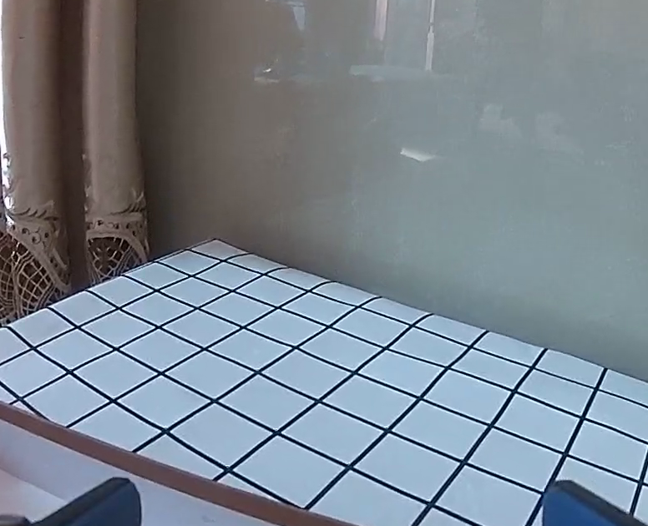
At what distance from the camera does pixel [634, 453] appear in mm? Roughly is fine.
320
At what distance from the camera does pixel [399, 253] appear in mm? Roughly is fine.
516
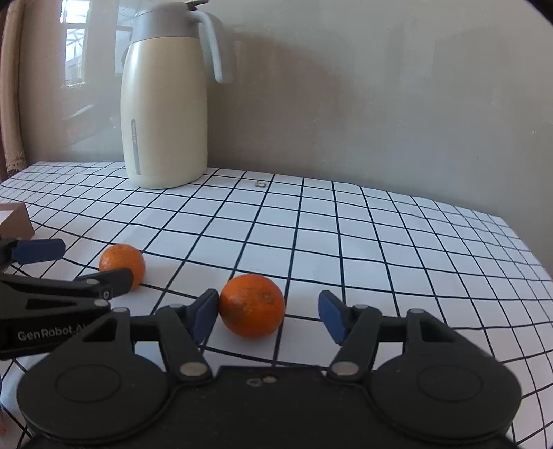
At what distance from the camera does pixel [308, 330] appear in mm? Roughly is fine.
174
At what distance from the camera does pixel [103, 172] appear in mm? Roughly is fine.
397
